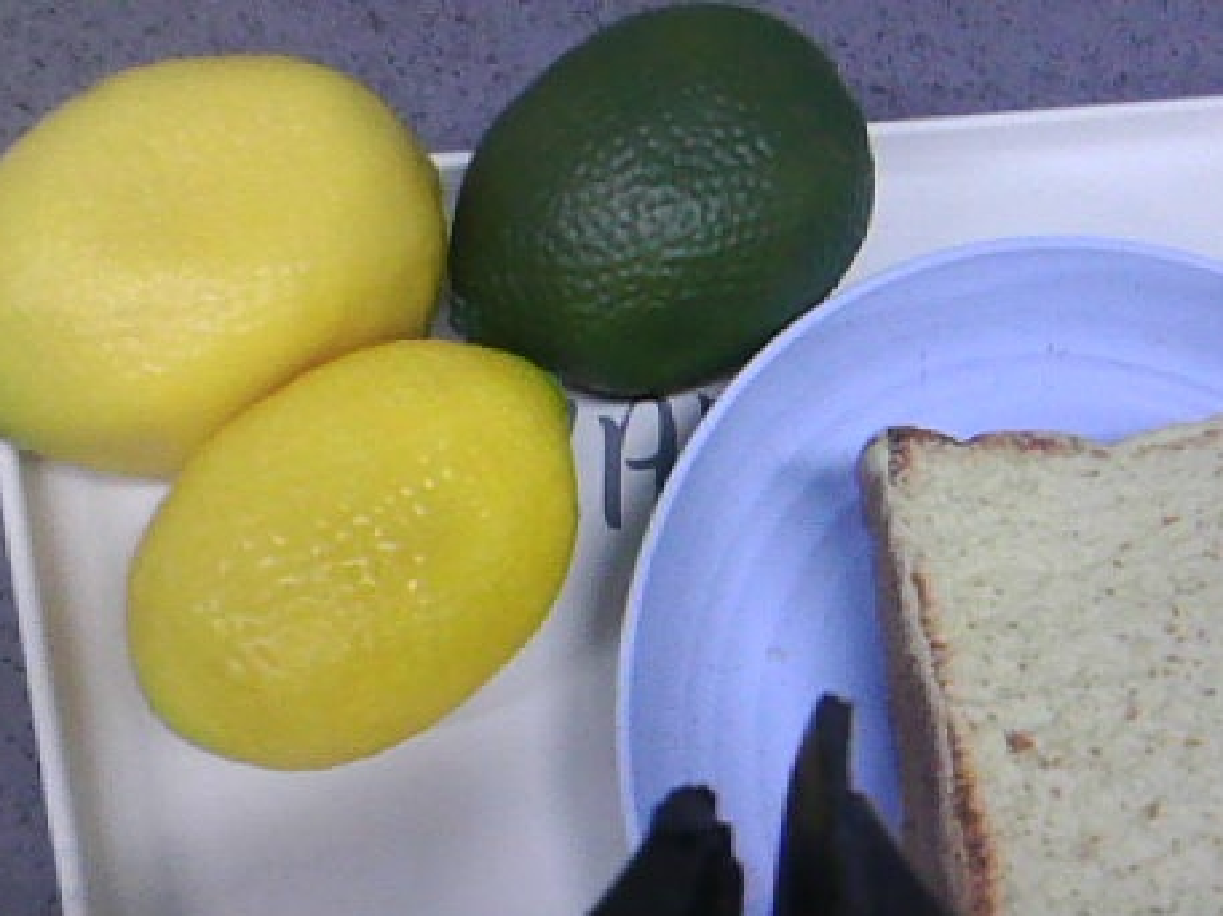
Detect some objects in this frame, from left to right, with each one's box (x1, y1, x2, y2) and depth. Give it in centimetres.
1. yellow lemon: [128, 340, 578, 769], 19.5 cm
2. green avocado: [450, 3, 875, 396], 22.8 cm

